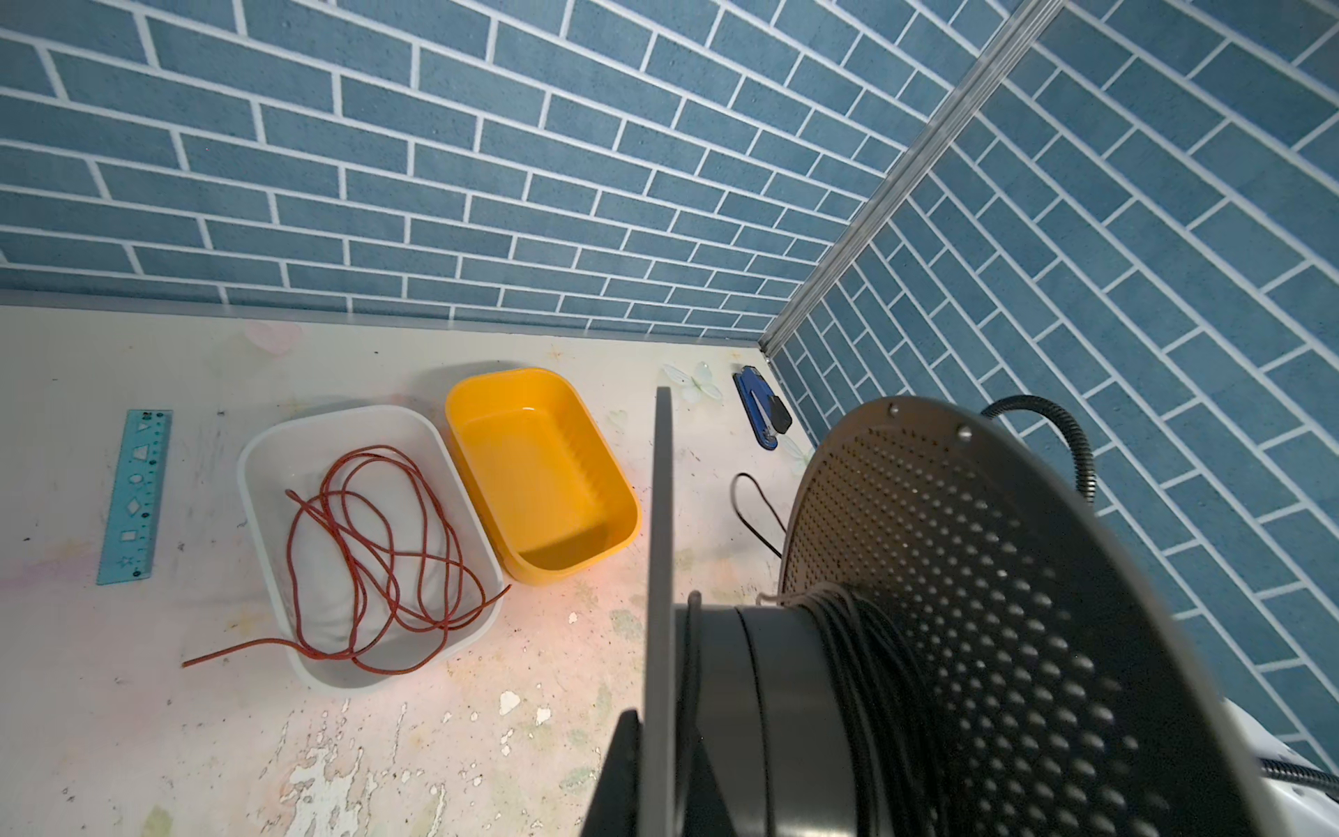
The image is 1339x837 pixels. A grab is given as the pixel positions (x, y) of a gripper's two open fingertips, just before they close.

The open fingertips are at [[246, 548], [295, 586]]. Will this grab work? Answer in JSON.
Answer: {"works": false, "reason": "slips"}

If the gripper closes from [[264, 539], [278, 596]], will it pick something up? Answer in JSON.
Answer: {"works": false, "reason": "too_narrow"}

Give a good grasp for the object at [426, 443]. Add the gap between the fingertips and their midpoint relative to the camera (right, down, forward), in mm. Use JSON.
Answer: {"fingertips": [[333, 612], [407, 573]], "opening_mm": 66, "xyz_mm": [-265, 118, 446]}

